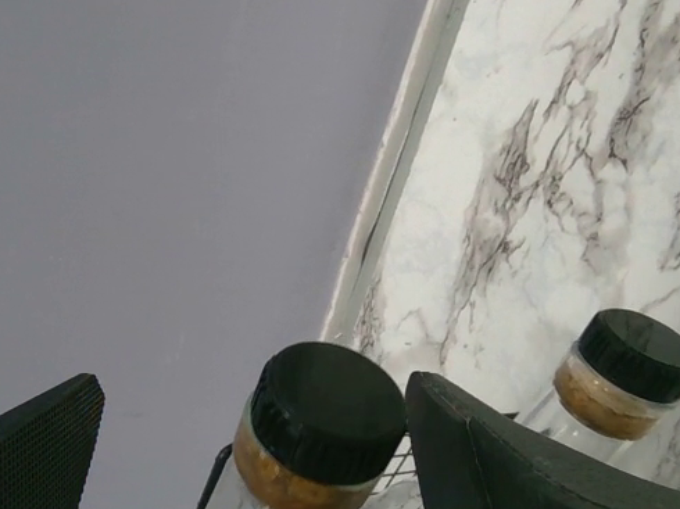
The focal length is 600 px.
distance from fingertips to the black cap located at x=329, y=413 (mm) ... 44
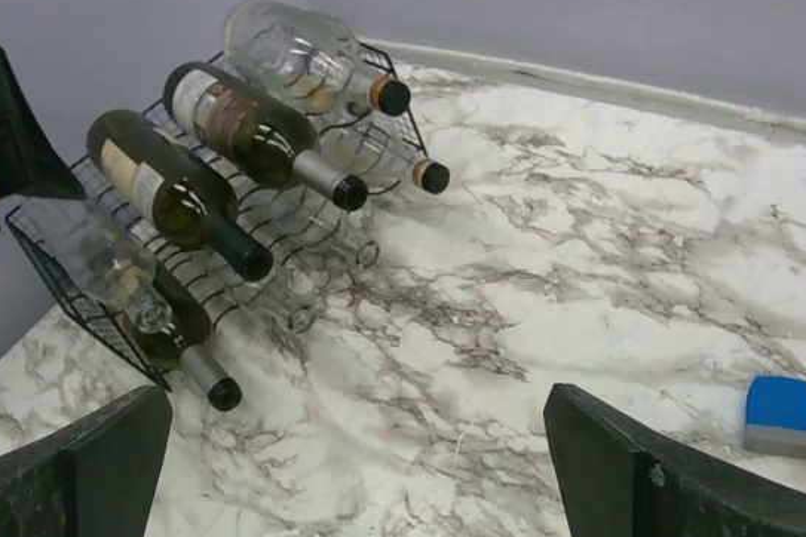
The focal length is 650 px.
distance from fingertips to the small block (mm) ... 396
